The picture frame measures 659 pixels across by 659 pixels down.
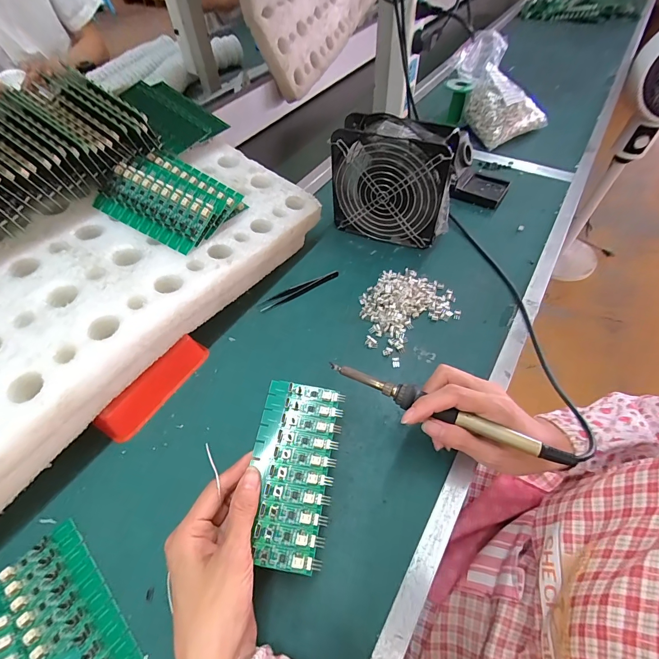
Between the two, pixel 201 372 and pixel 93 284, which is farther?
pixel 201 372

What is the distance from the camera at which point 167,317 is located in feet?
1.095

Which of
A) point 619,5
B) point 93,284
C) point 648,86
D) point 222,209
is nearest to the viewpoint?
point 93,284

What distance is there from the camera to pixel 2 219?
0.343 metres

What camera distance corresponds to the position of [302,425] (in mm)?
301

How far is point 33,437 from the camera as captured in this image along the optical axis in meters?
0.270

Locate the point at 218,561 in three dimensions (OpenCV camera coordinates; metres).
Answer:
(-0.072, 0.151, 0.225)

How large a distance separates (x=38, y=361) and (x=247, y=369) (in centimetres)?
18.4

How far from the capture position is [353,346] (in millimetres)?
412

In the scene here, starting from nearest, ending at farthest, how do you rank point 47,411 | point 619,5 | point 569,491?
1. point 47,411
2. point 569,491
3. point 619,5

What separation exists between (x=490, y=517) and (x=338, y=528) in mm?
205

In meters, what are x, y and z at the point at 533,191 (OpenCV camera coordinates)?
(0.341, -0.231, 0.581)

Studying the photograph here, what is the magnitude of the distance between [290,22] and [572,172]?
60.2 cm

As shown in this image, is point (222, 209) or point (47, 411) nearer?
point (47, 411)

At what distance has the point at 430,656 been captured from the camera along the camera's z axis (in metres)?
0.356

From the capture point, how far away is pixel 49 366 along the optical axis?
286 mm

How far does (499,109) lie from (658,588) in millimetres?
737

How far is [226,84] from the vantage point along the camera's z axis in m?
0.864

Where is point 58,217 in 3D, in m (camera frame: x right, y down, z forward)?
(-0.301, -0.124, 0.386)

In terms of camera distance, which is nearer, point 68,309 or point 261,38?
point 68,309

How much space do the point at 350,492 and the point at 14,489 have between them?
11.19 inches

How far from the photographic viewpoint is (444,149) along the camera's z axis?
0.389m

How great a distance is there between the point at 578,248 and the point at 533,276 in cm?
139.4
